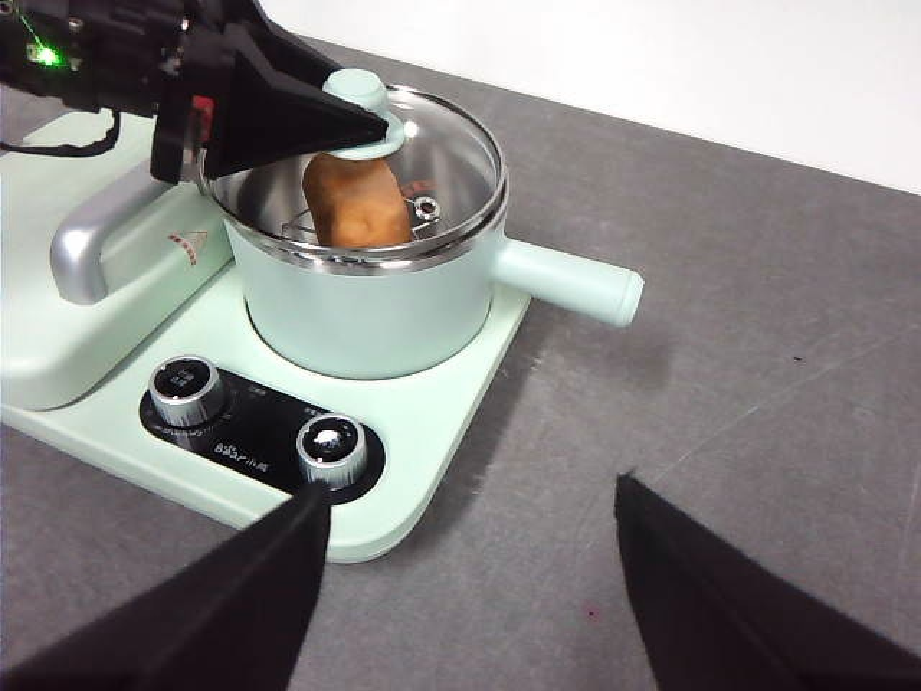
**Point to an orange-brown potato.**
<357, 203>

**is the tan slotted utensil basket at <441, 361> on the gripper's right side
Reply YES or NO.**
Tan slotted utensil basket not visible

